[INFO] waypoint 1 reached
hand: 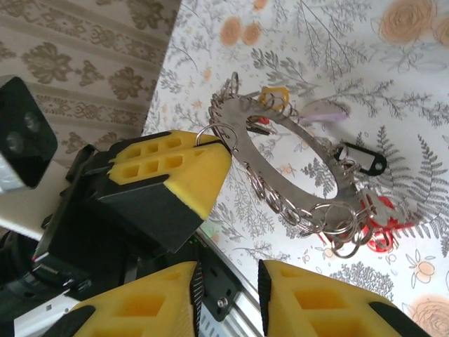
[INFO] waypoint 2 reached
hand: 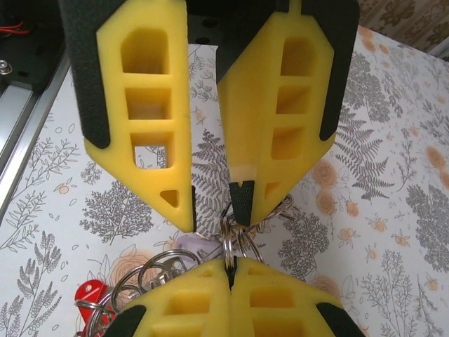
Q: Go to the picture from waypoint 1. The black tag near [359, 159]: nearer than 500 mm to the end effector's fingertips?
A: yes
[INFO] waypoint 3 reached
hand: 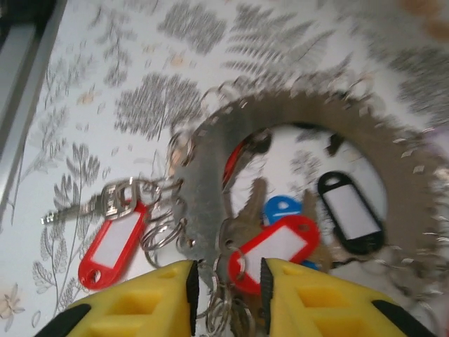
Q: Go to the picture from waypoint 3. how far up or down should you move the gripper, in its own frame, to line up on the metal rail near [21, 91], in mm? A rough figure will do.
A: up: 38
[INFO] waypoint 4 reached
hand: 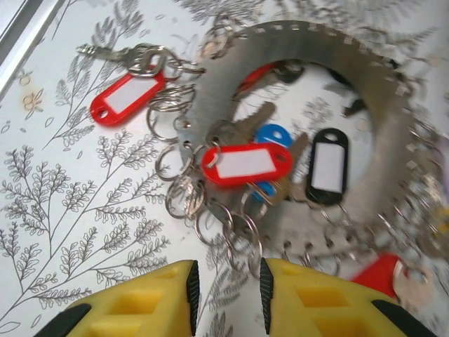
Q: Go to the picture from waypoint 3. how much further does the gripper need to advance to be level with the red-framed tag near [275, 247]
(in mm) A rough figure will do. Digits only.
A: 30
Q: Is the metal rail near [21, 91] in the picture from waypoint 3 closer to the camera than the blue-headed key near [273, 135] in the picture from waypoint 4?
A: no
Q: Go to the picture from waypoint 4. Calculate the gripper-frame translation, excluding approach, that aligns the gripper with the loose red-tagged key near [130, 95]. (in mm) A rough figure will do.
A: left: 58 / up: 43
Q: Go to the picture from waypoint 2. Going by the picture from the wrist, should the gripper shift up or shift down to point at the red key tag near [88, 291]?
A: down
